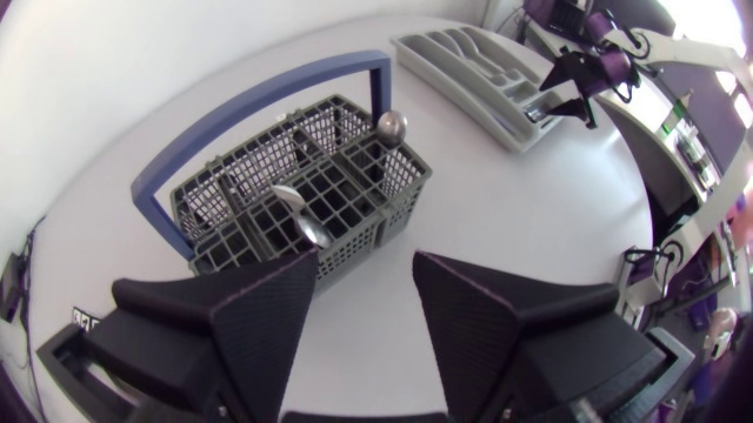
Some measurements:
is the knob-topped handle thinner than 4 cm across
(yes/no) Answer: Yes.
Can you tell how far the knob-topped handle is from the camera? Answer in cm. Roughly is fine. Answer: 24 cm.
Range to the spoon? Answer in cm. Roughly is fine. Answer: 18 cm.
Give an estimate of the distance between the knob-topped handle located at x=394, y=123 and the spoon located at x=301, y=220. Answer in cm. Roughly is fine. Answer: 12 cm.
